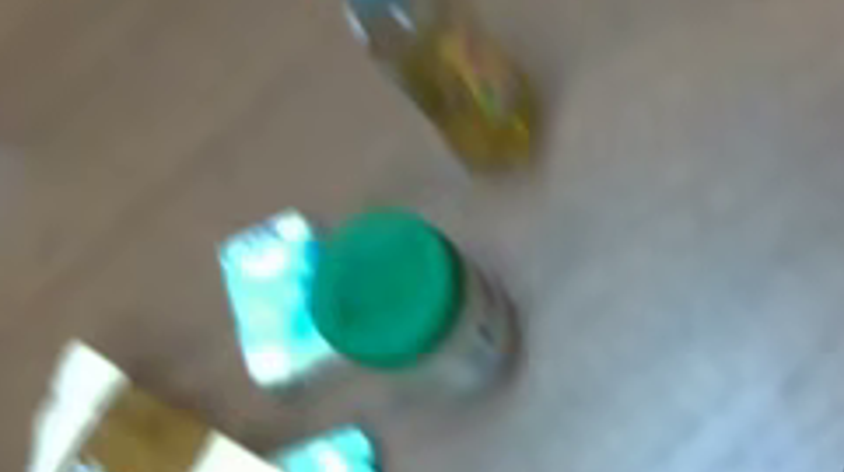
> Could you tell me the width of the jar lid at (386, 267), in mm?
~64 mm
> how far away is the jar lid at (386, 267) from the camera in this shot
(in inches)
~18.8 in
